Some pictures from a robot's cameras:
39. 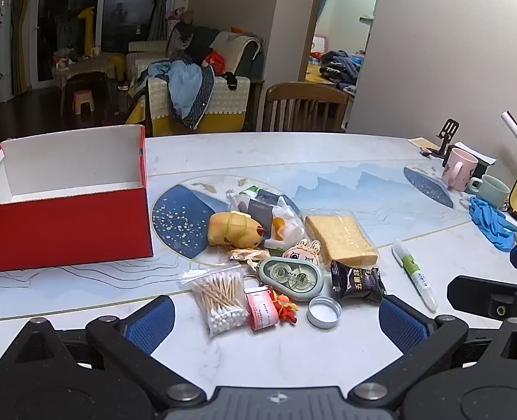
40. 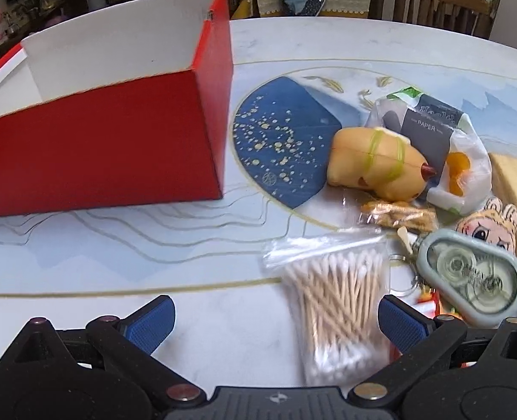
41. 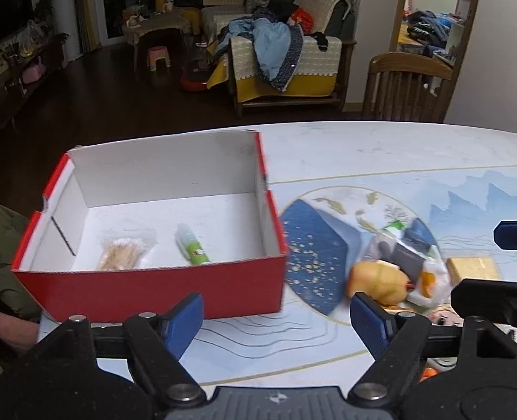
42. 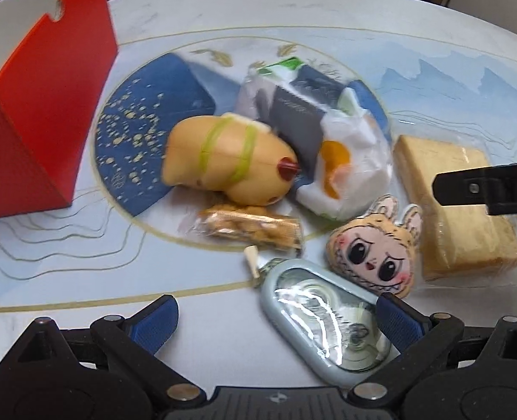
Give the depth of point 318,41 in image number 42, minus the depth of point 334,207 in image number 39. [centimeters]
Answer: -25.6
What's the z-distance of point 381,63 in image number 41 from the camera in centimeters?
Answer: 102.3
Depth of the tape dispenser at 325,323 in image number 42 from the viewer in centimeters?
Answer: 14.4
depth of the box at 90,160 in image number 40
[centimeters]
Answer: 19.0
